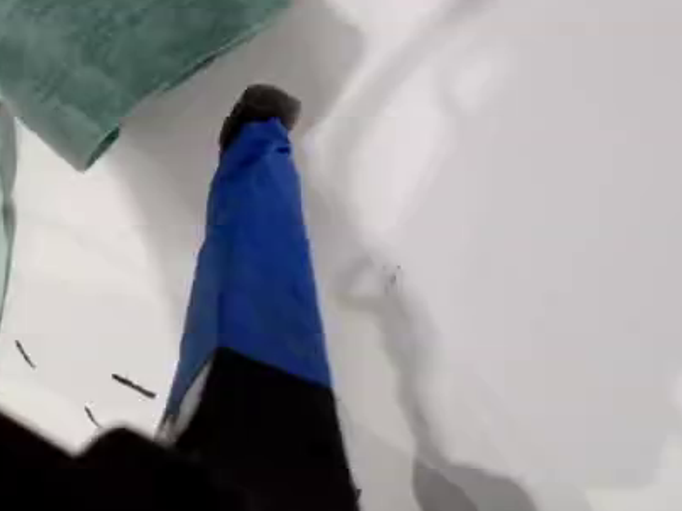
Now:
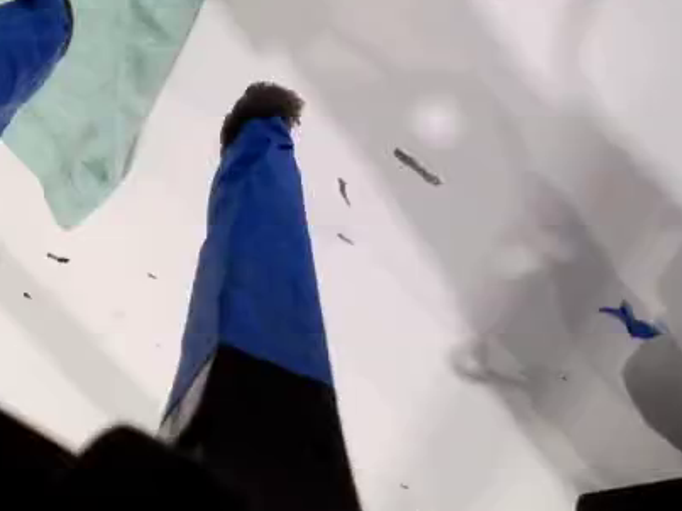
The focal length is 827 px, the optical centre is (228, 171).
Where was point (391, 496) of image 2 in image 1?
out of view
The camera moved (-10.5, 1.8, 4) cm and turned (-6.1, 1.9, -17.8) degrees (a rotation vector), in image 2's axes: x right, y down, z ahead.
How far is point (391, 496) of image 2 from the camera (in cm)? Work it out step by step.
Same point in image 1: out of view, so can't triangulate
Depth by eye: about 30.7 cm
